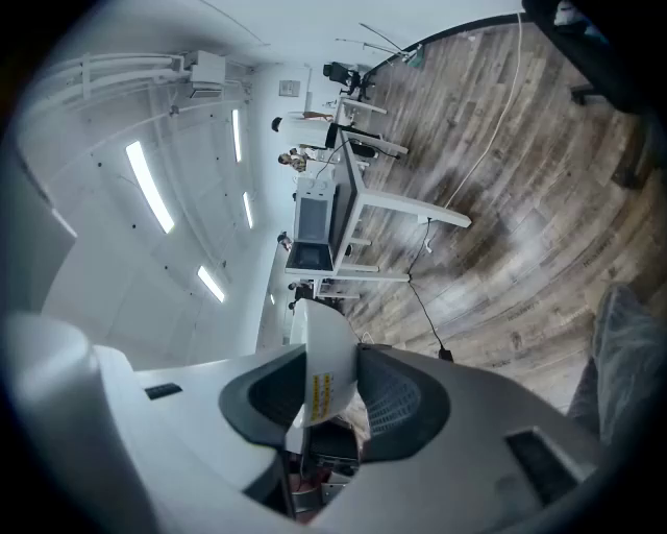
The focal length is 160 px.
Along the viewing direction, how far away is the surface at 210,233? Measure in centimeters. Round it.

Close to 325 cm.

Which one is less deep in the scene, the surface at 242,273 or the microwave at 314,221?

That would be the microwave at 314,221.

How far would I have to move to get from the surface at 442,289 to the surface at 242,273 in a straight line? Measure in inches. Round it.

Roughly 193 in in a straight line.

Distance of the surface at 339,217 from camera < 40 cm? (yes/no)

No

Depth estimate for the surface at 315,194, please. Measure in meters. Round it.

About 0.94 m.

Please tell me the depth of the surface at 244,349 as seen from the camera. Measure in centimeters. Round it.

Somewhere near 327 cm.

